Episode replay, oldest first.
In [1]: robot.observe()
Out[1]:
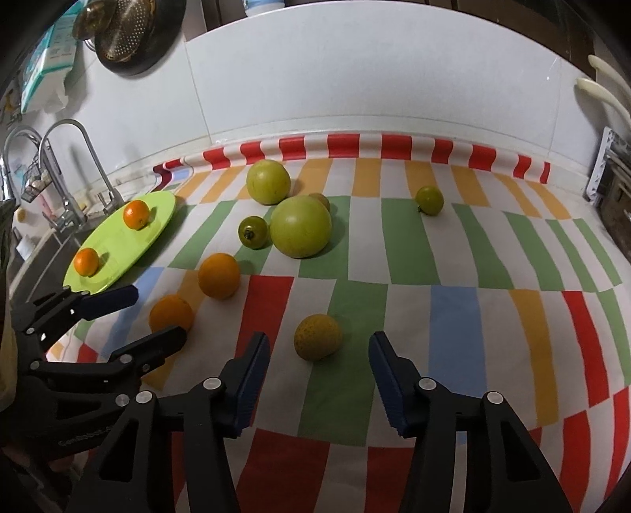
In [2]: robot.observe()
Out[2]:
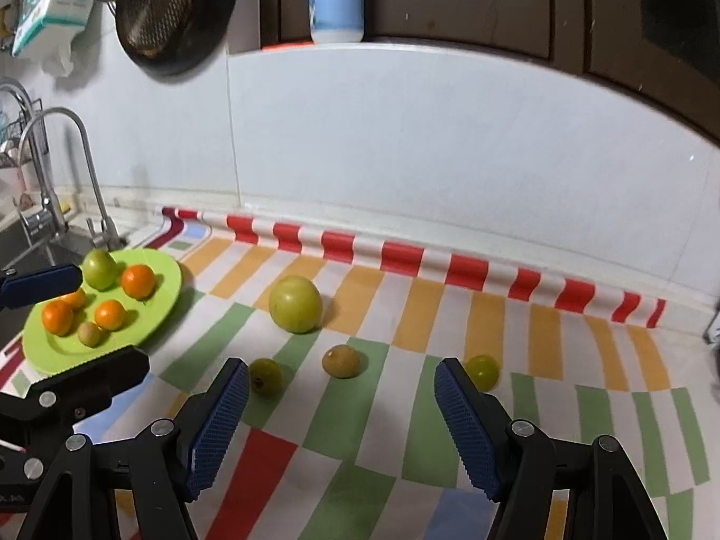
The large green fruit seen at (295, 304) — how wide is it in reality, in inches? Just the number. 1.9
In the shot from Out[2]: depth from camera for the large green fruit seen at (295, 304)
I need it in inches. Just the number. 10.7
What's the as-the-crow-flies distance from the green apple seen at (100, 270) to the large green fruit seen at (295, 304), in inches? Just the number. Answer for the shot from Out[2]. 10.0
